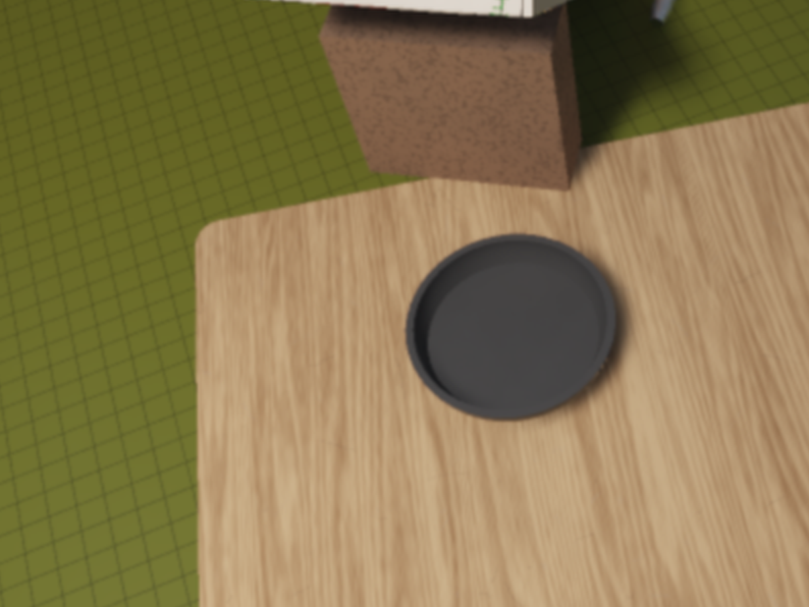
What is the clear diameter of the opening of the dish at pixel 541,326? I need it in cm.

Approximately 8.2 cm

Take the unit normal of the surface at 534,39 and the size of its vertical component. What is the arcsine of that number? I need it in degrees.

Approximately 90 deg

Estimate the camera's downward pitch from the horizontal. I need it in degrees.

Approximately 57 deg

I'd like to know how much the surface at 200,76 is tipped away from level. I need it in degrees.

Approximately 0 deg

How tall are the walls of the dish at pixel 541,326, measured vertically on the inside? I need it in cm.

Approximately 1.2 cm

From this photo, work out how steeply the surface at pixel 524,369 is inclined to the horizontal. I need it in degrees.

Approximately 0 deg

